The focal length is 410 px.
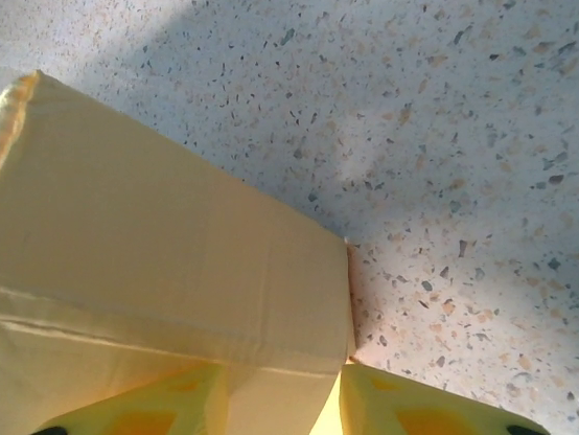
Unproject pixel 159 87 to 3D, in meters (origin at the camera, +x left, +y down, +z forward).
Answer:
(0.069, -0.069, 0.217)

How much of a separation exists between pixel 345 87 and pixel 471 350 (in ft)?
0.296

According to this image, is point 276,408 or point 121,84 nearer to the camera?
point 276,408

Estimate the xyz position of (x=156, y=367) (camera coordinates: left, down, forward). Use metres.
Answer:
(0.027, 0.031, 0.082)

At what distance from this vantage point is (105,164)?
0.081m

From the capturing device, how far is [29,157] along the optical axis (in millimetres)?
70

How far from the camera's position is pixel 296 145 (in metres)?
0.154

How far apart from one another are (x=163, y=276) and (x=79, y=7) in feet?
0.929

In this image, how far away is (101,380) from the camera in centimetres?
7.6

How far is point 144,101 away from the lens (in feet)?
0.752

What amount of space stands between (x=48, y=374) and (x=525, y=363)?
109 mm

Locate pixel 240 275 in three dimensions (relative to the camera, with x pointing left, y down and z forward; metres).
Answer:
(0.012, 0.014, 0.099)

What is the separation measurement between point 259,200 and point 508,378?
0.266ft

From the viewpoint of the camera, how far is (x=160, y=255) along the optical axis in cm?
8.3

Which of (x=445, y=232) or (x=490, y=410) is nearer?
(x=490, y=410)

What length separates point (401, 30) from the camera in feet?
0.409

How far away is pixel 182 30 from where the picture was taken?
0.202 m

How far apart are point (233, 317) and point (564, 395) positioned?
0.083 meters

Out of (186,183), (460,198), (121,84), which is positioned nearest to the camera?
(186,183)

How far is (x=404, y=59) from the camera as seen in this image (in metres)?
0.124

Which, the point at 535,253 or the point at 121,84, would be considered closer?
the point at 535,253

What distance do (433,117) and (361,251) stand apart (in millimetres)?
47

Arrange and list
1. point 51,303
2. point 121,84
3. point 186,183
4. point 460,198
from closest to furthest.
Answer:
point 51,303 → point 186,183 → point 460,198 → point 121,84
